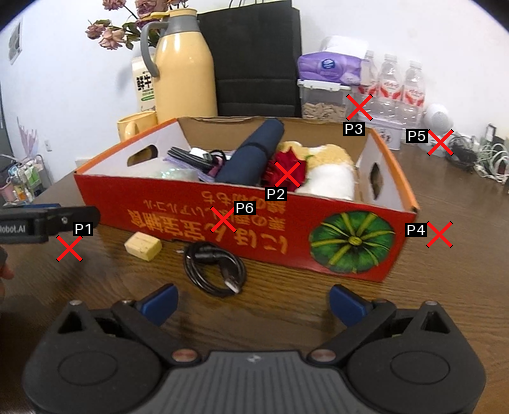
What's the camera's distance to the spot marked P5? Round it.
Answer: about 44 centimetres
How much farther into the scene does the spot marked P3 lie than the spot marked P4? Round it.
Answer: about 26 centimetres
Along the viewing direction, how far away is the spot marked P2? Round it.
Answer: about 20 centimetres
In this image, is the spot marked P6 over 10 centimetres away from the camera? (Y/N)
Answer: Y
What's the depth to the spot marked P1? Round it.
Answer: about 21 centimetres
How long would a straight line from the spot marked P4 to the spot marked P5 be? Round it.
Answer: about 41 centimetres
